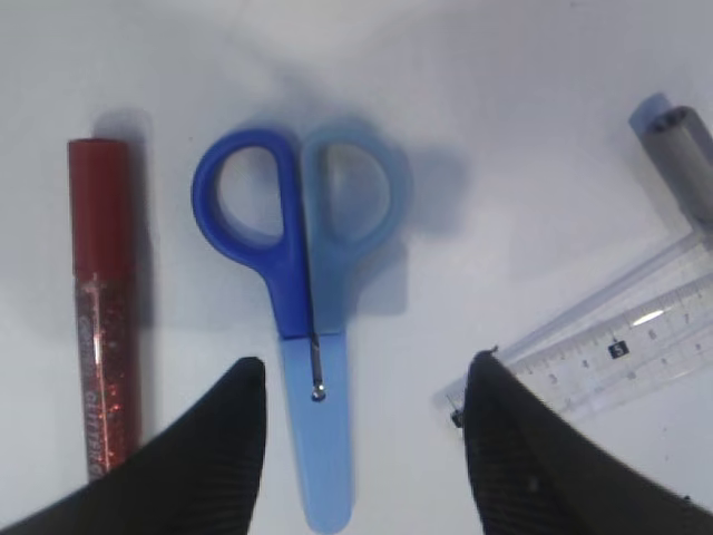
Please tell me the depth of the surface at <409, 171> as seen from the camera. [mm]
Approximately 143mm.
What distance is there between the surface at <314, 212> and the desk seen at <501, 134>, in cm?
Just about 5.3cm.
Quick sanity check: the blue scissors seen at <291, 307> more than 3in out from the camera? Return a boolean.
True
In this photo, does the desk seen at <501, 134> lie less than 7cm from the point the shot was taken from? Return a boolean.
False
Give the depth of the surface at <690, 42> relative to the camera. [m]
Somewhere near 0.142m.
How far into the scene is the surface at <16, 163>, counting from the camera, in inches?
Its depth is about 5.2in.
